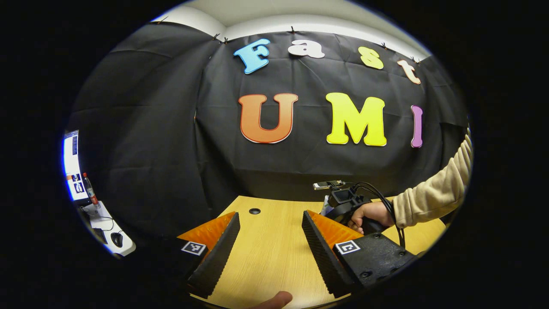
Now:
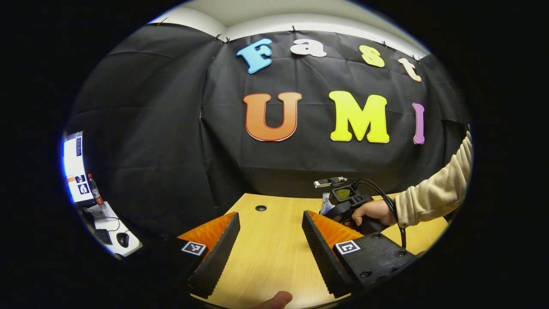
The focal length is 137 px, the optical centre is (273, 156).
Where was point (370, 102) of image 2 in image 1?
[368, 105]
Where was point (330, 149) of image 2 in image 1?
[325, 152]
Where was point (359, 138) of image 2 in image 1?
[356, 141]
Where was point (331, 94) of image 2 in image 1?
[328, 96]
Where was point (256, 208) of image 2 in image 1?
[250, 211]
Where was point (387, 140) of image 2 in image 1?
[384, 143]
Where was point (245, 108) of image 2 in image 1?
[240, 109]
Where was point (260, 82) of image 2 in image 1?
[256, 83]
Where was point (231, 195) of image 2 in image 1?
[225, 198]
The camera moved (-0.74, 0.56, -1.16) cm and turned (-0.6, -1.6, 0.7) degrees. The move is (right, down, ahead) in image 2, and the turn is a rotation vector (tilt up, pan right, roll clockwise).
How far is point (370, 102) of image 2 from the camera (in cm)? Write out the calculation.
In image 1: (368, 105)
Lens distortion: too large to triangulate
Depth by eye ≈ 53.5 cm
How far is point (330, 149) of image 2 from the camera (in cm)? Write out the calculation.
In image 1: (325, 152)
Lens distortion: small
With the camera's turn undone = (325, 152) rotated by (0.6, 1.6, -0.7) degrees = (329, 150)
Disparity in x = 329 − 330 = -1 px, too small to triangulate
Depth by eye ≈ 61.0 cm
